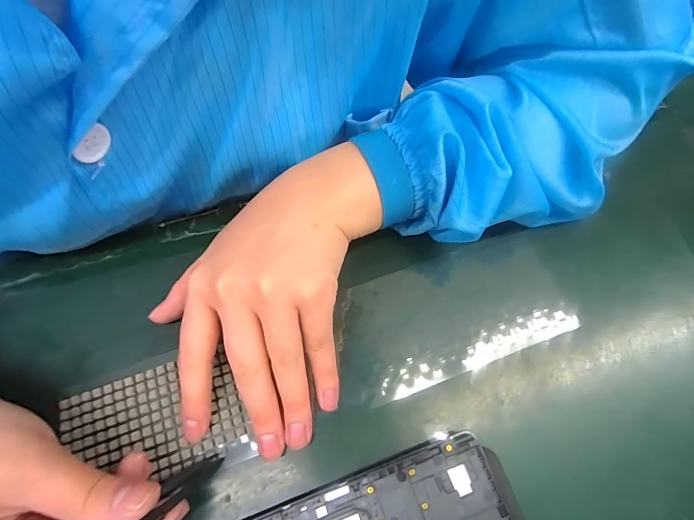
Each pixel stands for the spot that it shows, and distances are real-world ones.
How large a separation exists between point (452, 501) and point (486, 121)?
0.185 meters

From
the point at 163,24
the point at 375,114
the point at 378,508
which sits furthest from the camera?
the point at 375,114

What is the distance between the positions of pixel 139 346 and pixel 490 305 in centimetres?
21.5

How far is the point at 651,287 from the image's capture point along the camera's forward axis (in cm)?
22.7

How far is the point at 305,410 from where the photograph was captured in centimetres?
19.0

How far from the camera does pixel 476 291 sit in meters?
0.229

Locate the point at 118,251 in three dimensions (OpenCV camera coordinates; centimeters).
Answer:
(-15.2, -0.6, 24.1)

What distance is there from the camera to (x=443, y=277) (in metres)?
0.233

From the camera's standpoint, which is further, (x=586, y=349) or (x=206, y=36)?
(x=586, y=349)

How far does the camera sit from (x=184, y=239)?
24.5 cm

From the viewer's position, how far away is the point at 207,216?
25.2cm

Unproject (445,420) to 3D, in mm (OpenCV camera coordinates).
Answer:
(53, 87, 196)

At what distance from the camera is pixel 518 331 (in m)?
0.214

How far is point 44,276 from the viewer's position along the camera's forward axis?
238mm

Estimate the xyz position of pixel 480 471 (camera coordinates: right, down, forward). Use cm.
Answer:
(6.4, 10.1, 17.3)

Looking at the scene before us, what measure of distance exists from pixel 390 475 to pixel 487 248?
5.84 inches

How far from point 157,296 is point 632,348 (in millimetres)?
290

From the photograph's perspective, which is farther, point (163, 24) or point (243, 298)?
point (243, 298)

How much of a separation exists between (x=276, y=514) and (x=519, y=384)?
142 millimetres

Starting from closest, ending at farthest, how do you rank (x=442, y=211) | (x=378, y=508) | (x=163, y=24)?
(x=163, y=24) < (x=378, y=508) < (x=442, y=211)

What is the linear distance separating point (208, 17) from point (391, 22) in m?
0.080

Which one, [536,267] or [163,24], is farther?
[536,267]

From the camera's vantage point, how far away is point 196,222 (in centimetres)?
25.1
